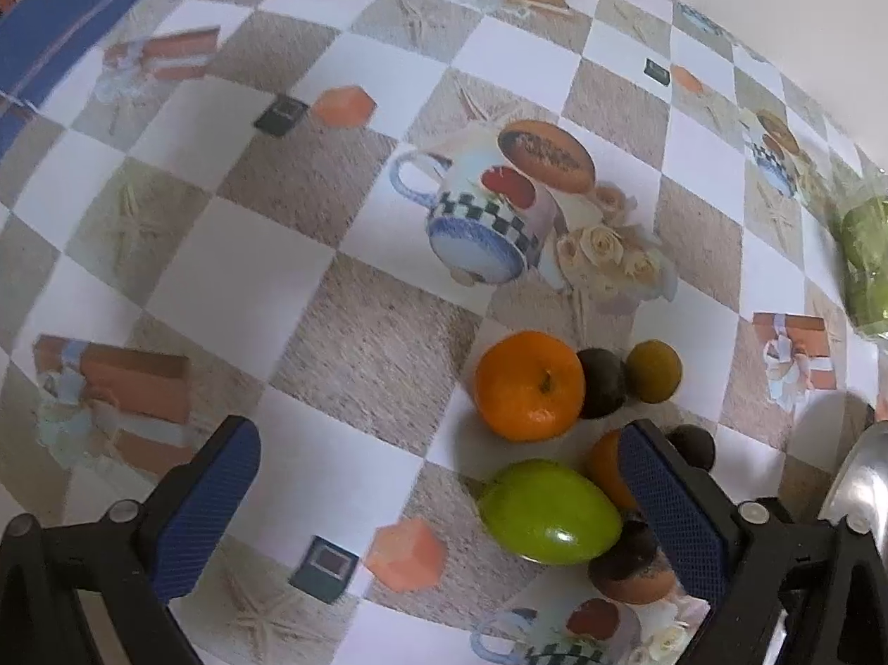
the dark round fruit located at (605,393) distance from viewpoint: 6.0 inches.
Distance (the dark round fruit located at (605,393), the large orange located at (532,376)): 1.5 inches.
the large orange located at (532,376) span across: 1.5 inches.
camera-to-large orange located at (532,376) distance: 5.4 inches.
